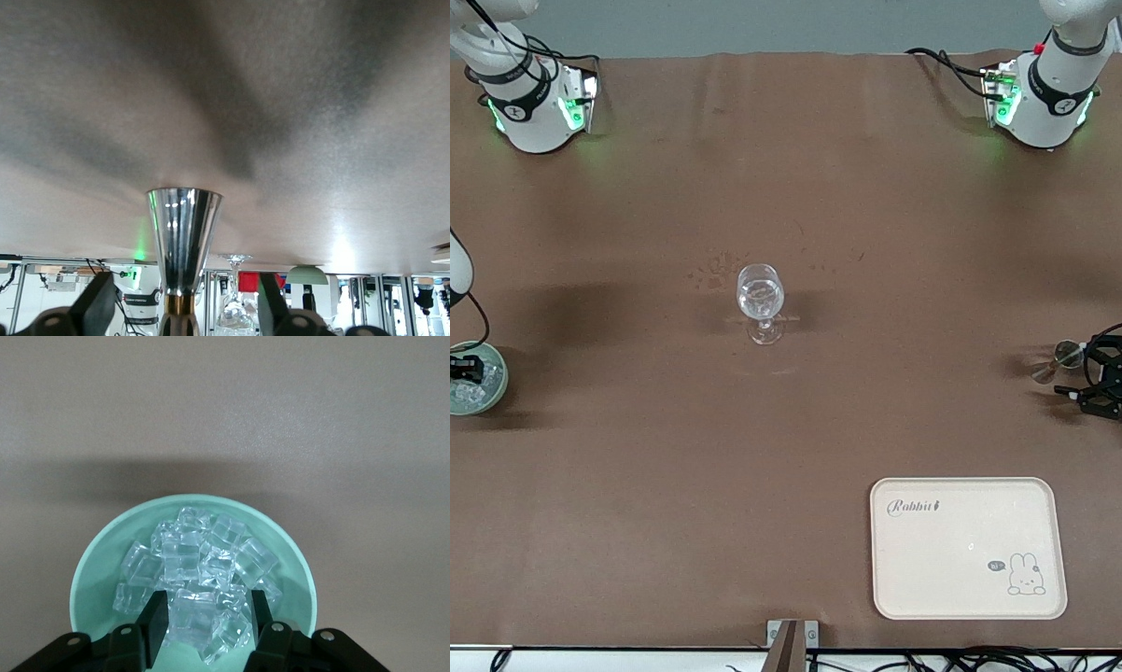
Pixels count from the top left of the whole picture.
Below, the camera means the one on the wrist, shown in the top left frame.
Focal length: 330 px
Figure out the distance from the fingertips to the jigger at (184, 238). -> Approximately 3.1cm.
